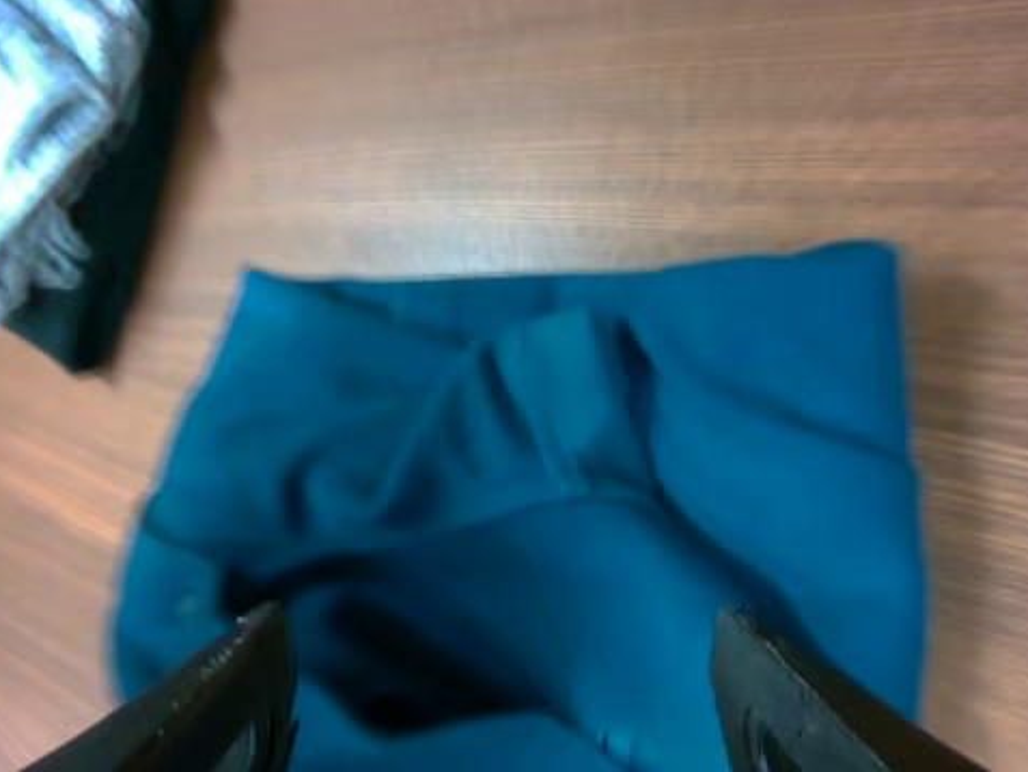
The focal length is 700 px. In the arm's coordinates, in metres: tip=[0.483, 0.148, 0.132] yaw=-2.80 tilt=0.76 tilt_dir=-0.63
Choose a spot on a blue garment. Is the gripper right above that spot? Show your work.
Blue garment: at (522, 466)
Going straight down, the gripper lands at: (728, 570)
Gap right in the picture ≈ -0.067 m
Gap up in the picture ≈ 0.031 m
Picture right, in the arm's axes = (cos(yaw), sin(yaw)) = (cos(-2.80), sin(-2.80)) = (-0.942, -0.335)
Picture up, in the arm's axes = (-sin(yaw), cos(yaw)) = (0.335, -0.942)
Move = gap right × picture right + gap up × picture up = -0.067 × (-0.942, -0.335) + 0.031 × (0.335, -0.942) = (0.073, -0.007) m
Target = tip + move = (0.483, 0.148) + (0.073, -0.007) = (0.556, 0.141) m
Distance to move = √(0.073² + (-0.007)²) = 0.073 m
Lined up (within 0.02 m)? 0.073 ≥ 0.02, so no
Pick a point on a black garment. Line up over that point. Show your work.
Black garment: at (67, 320)
Going straight down, the gripper lands at: (728, 570)
Gap right in the picture ≈ -0.378 m
Gap up in the picture ≈ 0.125 m
Picture right, in the arm's axes = (cos(yaw), sin(yaw)) = (cos(-2.80), sin(-2.80)) = (-0.942, -0.335)
Picture up, in the arm's axes = (-sin(yaw), cos(yaw)) = (0.335, -0.942)
Move = gap right × picture right + gap up × picture up = -0.378 × (-0.942, -0.335) + 0.125 × (0.335, -0.942) = (0.398, 0.009) m
Target = tip + move = (0.483, 0.148) + (0.398, 0.009) = (0.881, 0.157) m
Distance to move = √(0.398² + 0.009²) = 0.398 m
Lined up already (within 0.02 m)? 0.398 ≥ 0.02, so no
